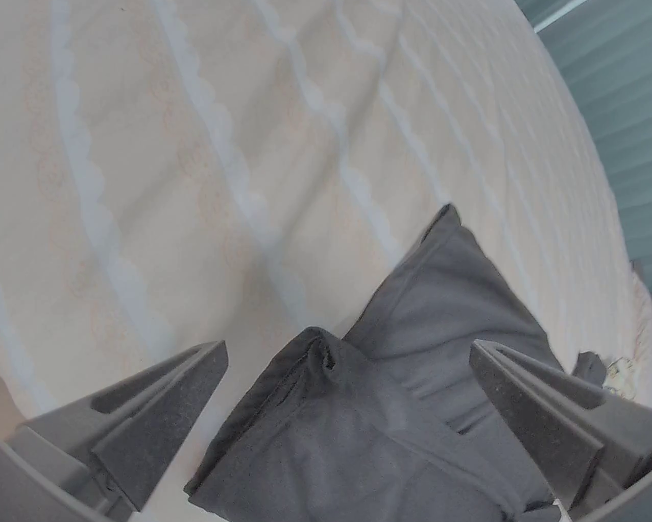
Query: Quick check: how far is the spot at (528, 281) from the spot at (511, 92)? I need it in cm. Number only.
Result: 32.6
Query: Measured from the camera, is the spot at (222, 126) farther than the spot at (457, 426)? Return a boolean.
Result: false
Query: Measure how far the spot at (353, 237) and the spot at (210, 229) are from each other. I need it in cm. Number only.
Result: 8.7
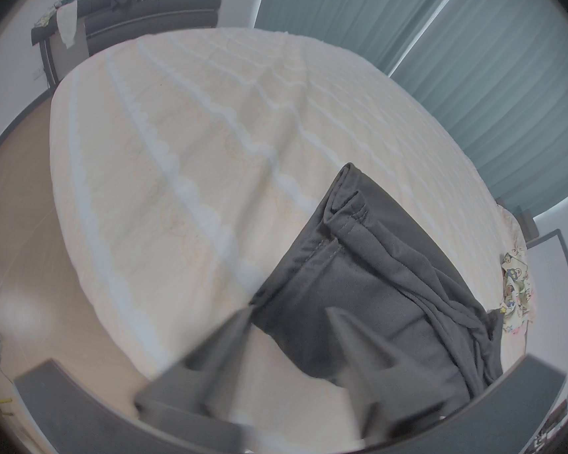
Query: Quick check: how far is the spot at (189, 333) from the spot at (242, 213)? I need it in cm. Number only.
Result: 8.7
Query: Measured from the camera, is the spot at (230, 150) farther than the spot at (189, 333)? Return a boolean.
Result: true
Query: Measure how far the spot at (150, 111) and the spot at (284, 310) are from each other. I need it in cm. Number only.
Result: 23.3
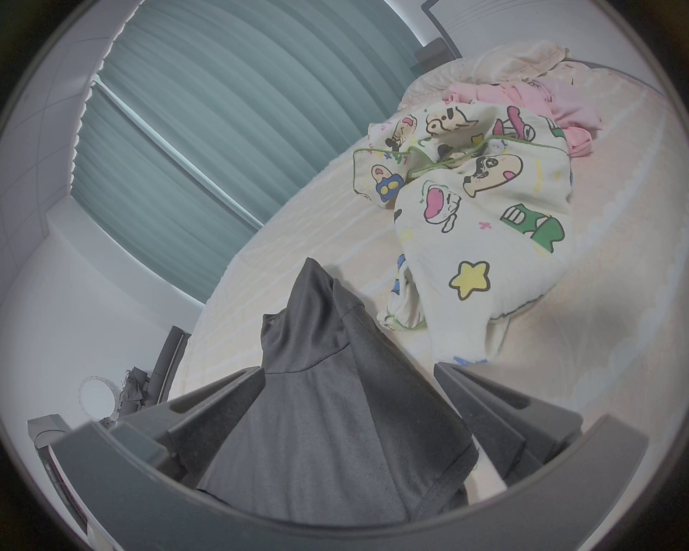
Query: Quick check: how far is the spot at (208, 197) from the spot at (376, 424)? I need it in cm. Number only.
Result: 184.8
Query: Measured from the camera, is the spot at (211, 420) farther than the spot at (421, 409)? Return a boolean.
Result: false
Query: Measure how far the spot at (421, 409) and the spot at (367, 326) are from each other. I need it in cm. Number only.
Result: 7.0
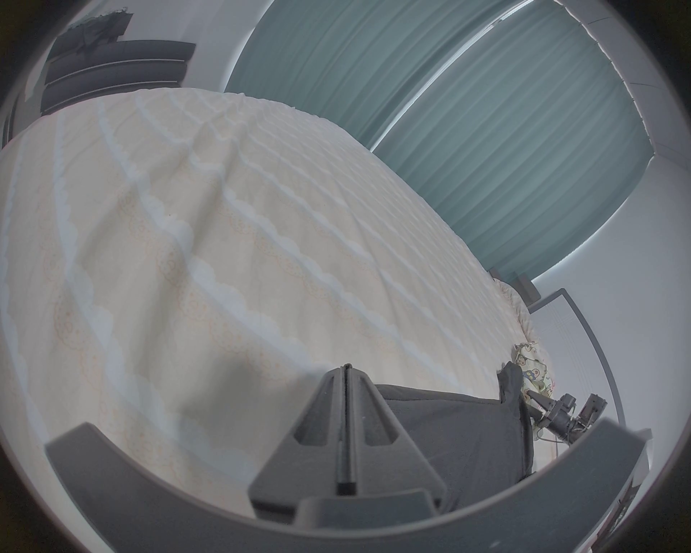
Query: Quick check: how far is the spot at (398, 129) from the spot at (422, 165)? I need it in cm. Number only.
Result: 32.0
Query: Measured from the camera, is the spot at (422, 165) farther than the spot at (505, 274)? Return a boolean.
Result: false
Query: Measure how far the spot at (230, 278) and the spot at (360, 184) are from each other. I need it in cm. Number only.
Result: 40.3
